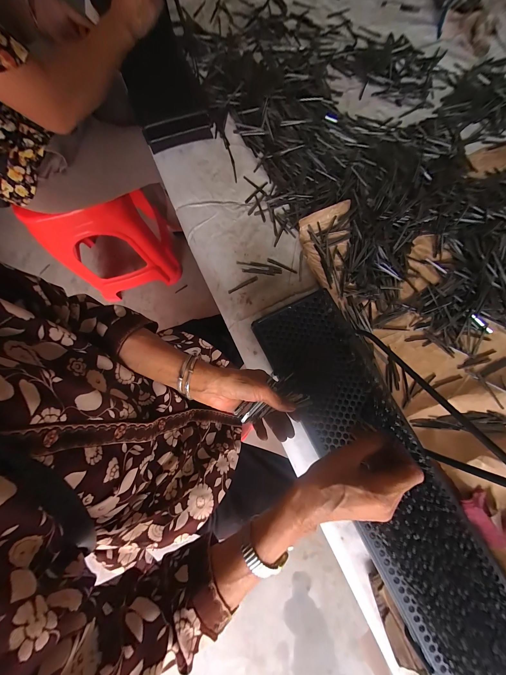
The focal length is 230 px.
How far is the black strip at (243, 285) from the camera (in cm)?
47.4
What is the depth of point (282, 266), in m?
0.48
